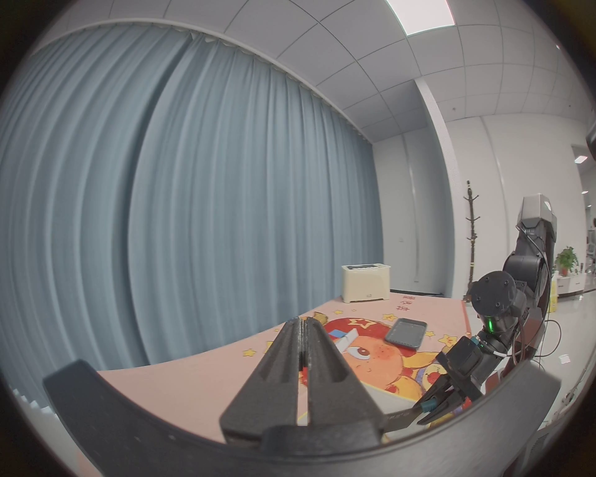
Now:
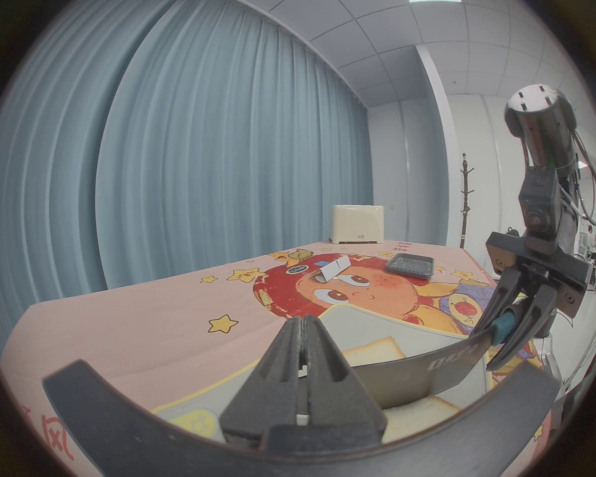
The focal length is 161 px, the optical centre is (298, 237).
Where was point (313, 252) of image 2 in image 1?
[328, 317]
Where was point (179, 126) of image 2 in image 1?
[202, 192]
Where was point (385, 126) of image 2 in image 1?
[390, 159]
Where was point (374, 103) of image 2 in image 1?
[378, 138]
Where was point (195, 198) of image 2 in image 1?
[220, 258]
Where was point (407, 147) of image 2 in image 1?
[412, 179]
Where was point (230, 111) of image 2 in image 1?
[248, 173]
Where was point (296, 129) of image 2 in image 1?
[307, 181]
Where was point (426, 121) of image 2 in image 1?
[429, 151]
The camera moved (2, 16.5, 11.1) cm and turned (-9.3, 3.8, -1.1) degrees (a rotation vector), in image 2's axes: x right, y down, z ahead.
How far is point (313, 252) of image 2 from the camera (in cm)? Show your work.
Match in image 1: (328, 317)
Lens distortion: too large to triangulate
Depth by eye ≈ 50.0 cm
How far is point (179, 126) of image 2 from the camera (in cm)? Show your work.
Match in image 1: (202, 192)
Lens distortion: too large to triangulate
Depth by eye ≈ 56.7 cm
